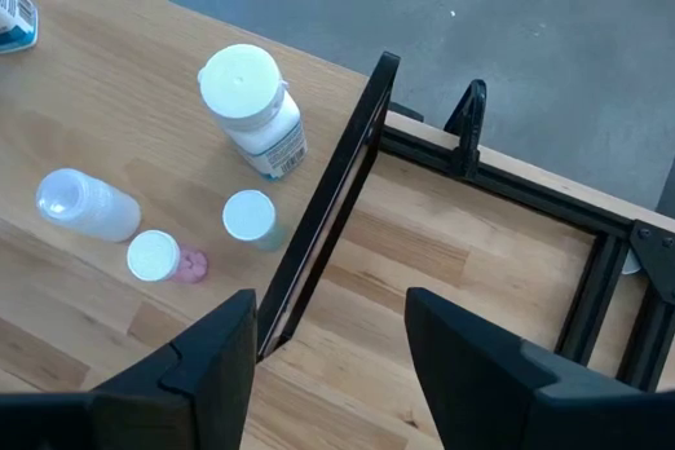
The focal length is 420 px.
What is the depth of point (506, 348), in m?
0.072
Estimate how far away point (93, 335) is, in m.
0.424
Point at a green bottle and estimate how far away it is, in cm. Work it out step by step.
Position in the image: (251, 216)
Edges: (246, 240), (268, 196)
Size in the image = sqrt((268 - 246)**2 + (240 - 196)**2) = 49 px
True size ~ 2.5 cm
Distance = focal length * true size / size in the image = 420 * 2.5 / 49 = 21.4 cm
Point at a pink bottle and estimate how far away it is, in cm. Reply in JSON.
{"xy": [163, 256], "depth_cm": 21.4}
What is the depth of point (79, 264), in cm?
43.9
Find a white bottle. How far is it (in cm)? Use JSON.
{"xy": [88, 206], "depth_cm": 22.8}
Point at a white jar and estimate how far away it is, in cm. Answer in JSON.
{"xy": [251, 110], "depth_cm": 19.8}
